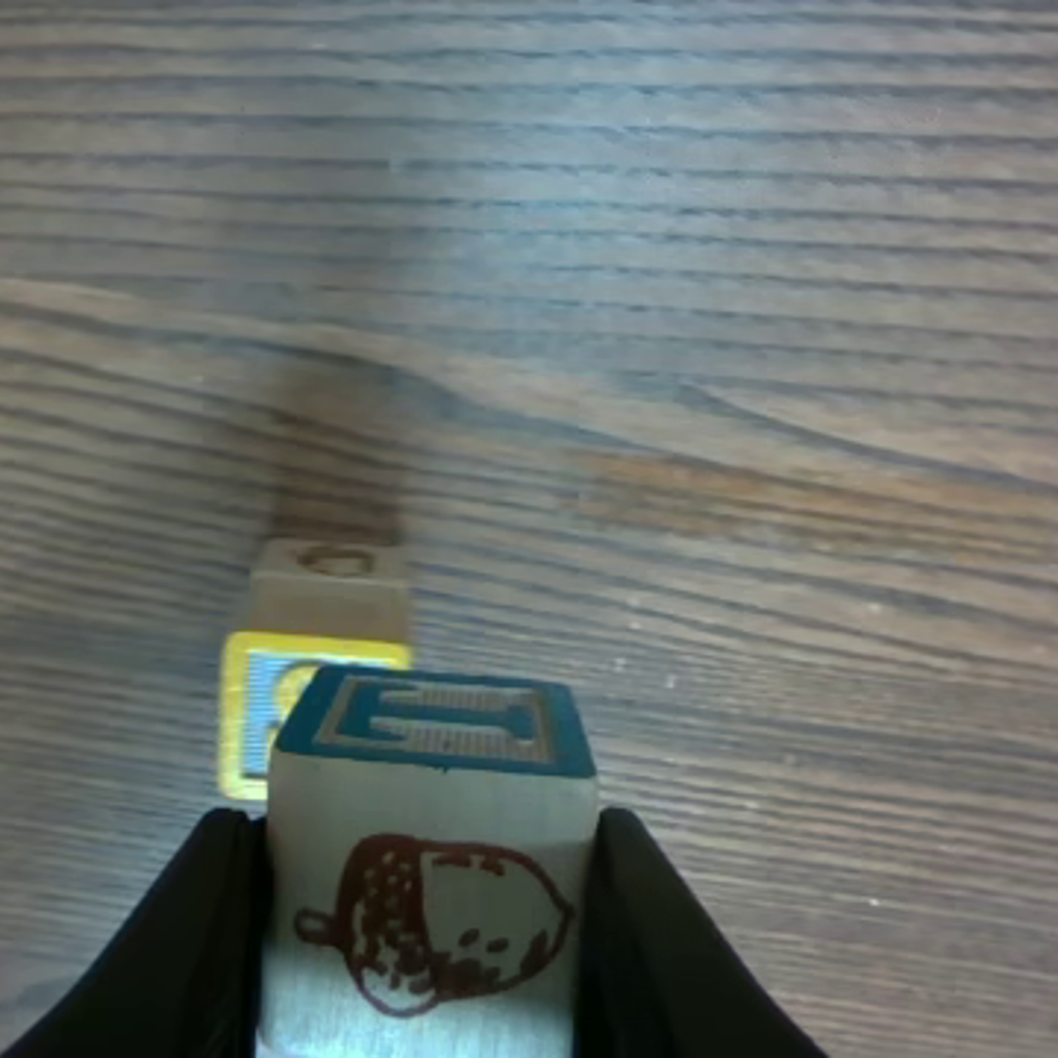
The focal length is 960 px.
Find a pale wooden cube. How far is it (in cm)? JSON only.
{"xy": [433, 797], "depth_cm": 8.5}
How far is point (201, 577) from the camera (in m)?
0.216
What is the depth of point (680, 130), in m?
0.196
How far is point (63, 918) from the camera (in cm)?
23.5
